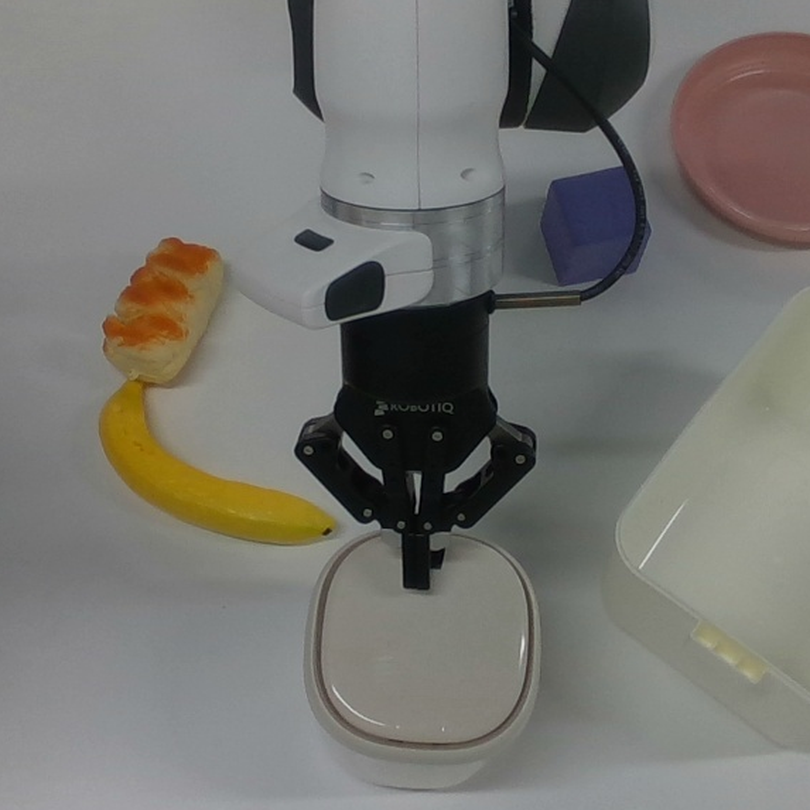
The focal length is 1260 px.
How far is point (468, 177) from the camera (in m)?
0.563
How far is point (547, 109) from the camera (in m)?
0.641
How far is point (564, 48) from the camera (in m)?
0.614
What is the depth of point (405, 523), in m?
0.674
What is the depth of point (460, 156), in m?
0.558
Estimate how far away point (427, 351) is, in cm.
59.9
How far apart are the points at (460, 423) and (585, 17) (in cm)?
20.8
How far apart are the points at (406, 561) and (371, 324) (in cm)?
15.2
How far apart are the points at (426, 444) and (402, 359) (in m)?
0.059
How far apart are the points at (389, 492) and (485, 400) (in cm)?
7.2
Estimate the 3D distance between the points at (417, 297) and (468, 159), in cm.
6.6
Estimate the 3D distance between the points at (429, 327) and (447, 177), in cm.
7.4
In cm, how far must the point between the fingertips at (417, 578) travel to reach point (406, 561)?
2.2
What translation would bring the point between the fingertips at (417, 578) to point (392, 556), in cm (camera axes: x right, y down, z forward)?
-1.4, -1.4, -1.3
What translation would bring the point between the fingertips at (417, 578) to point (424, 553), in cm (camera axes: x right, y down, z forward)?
0.3, -1.7, -2.1
